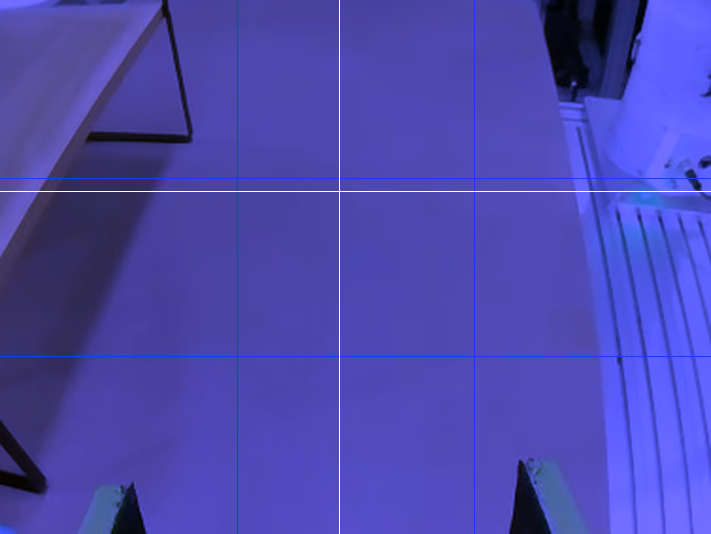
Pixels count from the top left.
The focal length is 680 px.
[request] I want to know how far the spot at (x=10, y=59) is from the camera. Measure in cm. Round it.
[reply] roughly 53 cm
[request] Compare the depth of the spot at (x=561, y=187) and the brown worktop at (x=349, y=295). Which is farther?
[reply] the spot at (x=561, y=187)
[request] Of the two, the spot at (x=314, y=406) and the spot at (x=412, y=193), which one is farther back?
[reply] the spot at (x=412, y=193)
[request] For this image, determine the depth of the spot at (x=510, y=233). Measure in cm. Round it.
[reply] roughly 61 cm
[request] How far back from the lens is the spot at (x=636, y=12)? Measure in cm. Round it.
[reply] roughly 182 cm
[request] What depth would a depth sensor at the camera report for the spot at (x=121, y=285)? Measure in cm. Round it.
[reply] roughly 56 cm
